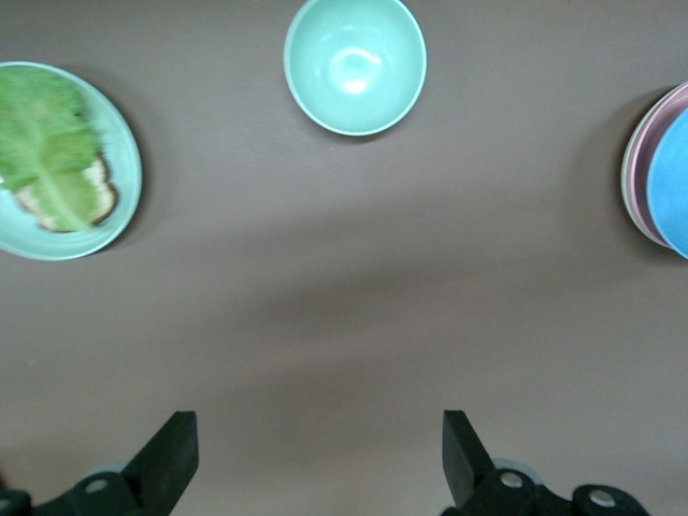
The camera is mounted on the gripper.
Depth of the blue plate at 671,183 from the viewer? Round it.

48 cm

